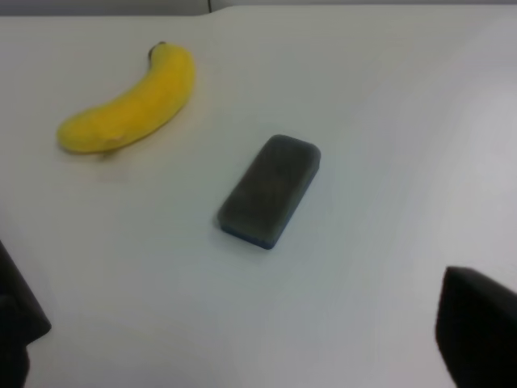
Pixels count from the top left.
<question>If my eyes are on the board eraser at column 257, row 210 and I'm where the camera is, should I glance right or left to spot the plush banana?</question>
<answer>left</answer>
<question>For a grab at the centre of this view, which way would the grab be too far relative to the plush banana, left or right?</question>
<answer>right</answer>
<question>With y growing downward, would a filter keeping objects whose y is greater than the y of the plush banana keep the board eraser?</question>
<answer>yes</answer>
